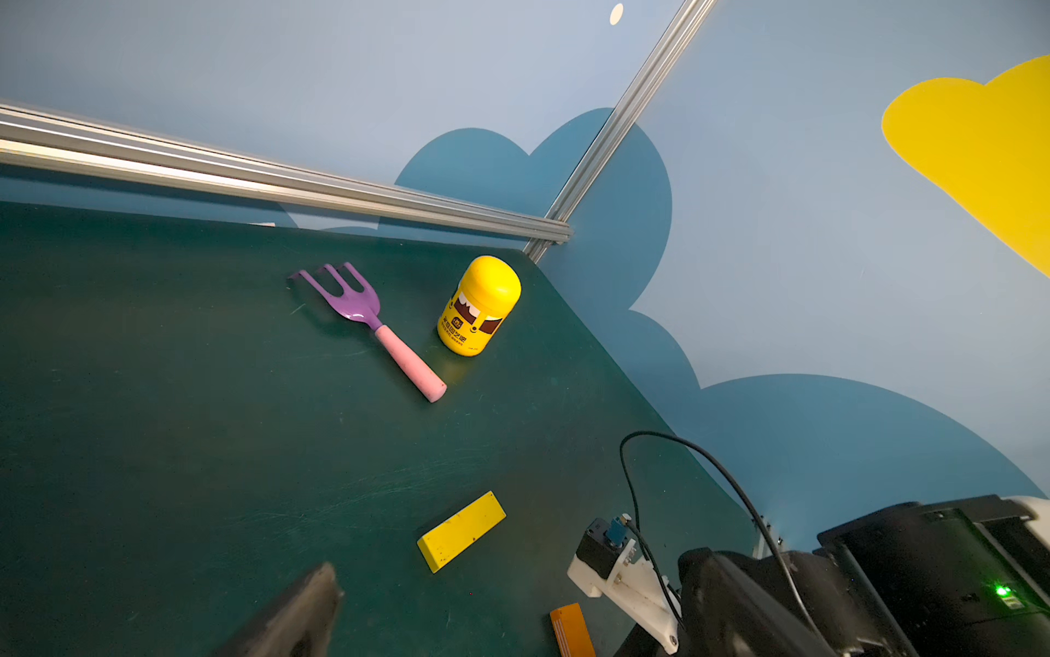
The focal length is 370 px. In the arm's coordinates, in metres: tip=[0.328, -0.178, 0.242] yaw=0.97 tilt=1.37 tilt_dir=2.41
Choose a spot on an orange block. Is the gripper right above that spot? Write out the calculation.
Orange block: at (566, 619)
Spot straight below the gripper: below the picture
Gap right in the picture ~ 0.186 m
Gap up in the picture ~ 0.065 m
Picture right, in the arm's axes = (cos(yaw), sin(yaw)) = (cos(0.97), sin(0.97)) = (0.565, 0.825)
Picture up, in the arm's axes = (-sin(yaw), cos(yaw)) = (-0.825, 0.565)
Move = gap right * picture right + gap up * picture up = 0.186 * (0.565, 0.825) + 0.065 * (-0.825, 0.565) = (0.051, 0.190) m
New position = tip + move = (0.328, -0.178) + (0.051, 0.190) = (0.379, 0.012) m
Length of the move = sqrt(0.051**2 + 0.190**2) = 0.197 m
Lined up (within 0.02 m)? 0.197 >= 0.02, so no
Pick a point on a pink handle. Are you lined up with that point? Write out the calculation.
Pink handle: at (432, 386)
Spot straight below the gripper: below the picture
Gap right in the picture ~ 0.019 m
Gap up in the picture ~ 0.238 m
Picture right, in the arm's axes = (cos(yaw), sin(yaw)) = (cos(0.97), sin(0.97)) = (0.565, 0.825)
Picture up, in the arm's axes = (-sin(yaw), cos(yaw)) = (-0.825, 0.565)
Move = gap right * picture right + gap up * picture up = 0.019 * (0.565, 0.825) + 0.238 * (-0.825, 0.565) = (-0.186, 0.150) m
New position = tip + move = (0.328, -0.178) + (-0.186, 0.150) = (0.142, -0.028) m
Length of the move = sqrt((-0.186)**2 + 0.150**2) = 0.239 m
Lined up (within 0.02 m)? 0.239 >= 0.02, so no
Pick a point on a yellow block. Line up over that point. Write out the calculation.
Yellow block: at (461, 530)
Spot straight below the gripper: below the picture
Gap right in the picture ~ 0.075 m
Gap up in the picture ~ 0.112 m
Picture right, in the arm's axes = (cos(yaw), sin(yaw)) = (cos(0.97), sin(0.97)) = (0.565, 0.825)
Picture up, in the arm's axes = (-sin(yaw), cos(yaw)) = (-0.825, 0.565)
Move = gap right * picture right + gap up * picture up = 0.075 * (0.565, 0.825) + 0.112 * (-0.825, 0.565) = (-0.050, 0.125) m
New position = tip + move = (0.328, -0.178) + (-0.050, 0.125) = (0.278, -0.053) m
Length of the move = sqrt((-0.050)**2 + 0.125**2) = 0.135 m
Lined up before the move (within 0.02 m)? 0.135 >= 0.02, so no
